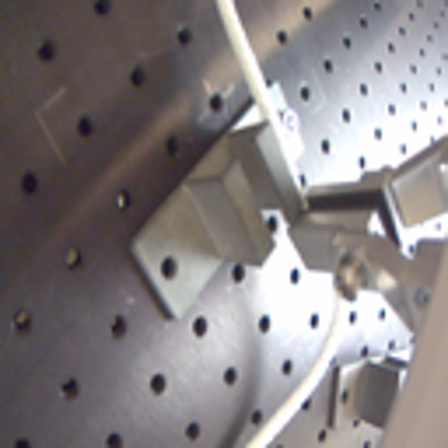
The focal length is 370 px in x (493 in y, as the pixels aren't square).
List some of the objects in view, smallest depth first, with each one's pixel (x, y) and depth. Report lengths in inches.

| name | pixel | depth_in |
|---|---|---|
| metal angle bracket | [211, 218] | 5.5 |
| metal angle bracket | [369, 390] | 8.3 |

